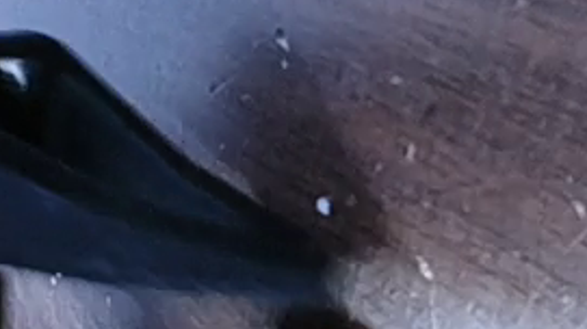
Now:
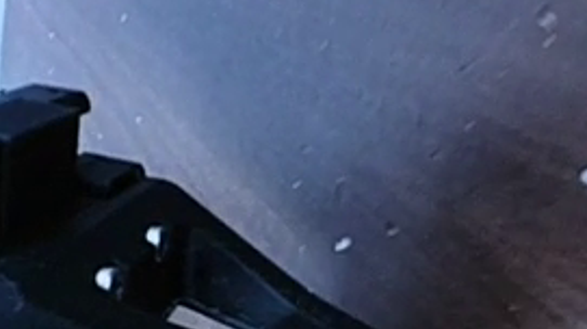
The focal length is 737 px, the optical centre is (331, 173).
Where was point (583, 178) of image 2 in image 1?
[318, 207]
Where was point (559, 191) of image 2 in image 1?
[297, 219]
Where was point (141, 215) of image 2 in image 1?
moved
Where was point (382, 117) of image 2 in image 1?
hidden
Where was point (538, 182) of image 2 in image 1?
[279, 208]
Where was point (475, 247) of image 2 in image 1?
hidden
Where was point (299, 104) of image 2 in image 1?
hidden
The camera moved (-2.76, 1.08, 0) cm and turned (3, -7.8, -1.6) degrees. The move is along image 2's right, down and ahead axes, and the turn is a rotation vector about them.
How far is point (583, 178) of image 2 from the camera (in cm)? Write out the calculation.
Same point in image 1: (318, 207)
Lens distortion: too large to triangulate
Depth by eye ≈ 11.5 cm
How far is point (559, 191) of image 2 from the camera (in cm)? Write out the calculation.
Same point in image 1: (297, 219)
Lens distortion: too large to triangulate
Depth by eye ≈ 11.9 cm
